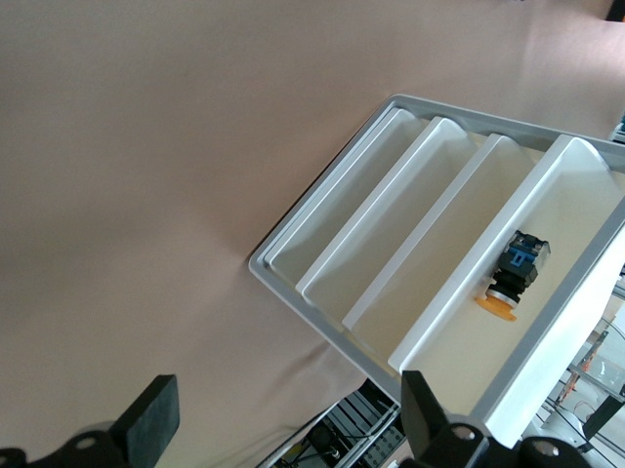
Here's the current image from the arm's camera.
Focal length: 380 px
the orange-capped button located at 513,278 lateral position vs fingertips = 17.6cm to the right
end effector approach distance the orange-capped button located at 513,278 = 15.5cm
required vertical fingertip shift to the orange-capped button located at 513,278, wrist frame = 1.5cm up
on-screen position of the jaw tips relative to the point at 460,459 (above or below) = above
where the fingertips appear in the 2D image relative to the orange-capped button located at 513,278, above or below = below
